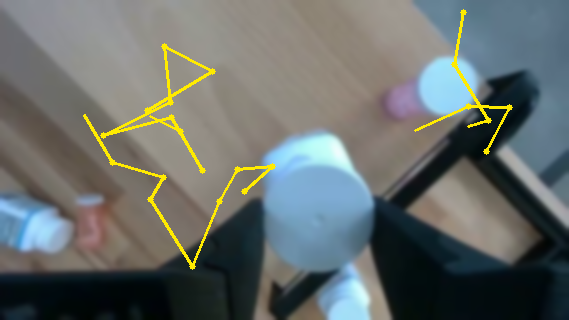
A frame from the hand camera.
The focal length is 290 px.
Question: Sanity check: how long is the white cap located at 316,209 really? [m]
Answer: 0.057 meters

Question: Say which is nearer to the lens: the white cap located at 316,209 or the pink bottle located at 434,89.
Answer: the white cap

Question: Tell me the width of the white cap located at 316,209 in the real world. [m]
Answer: 0.036 meters

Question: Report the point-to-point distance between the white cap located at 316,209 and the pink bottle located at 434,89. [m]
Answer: 0.081 meters

